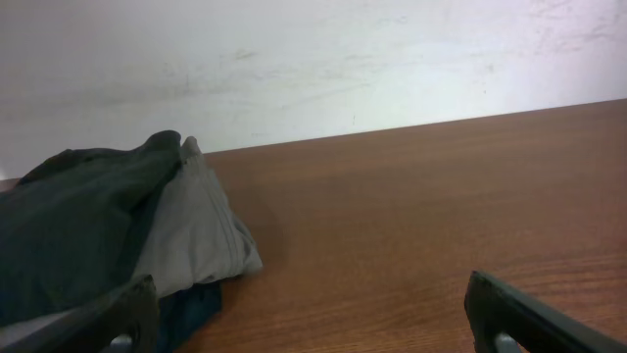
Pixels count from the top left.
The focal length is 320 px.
Where is the black garment located at 76,209 left-right relative to the gripper fingers, and how far? A rough figure will do.
left: 0.18 m
Along the approach axis only, how far from the fingertips to the black garment located at 76,209? A rough figure will do.
0.13 m
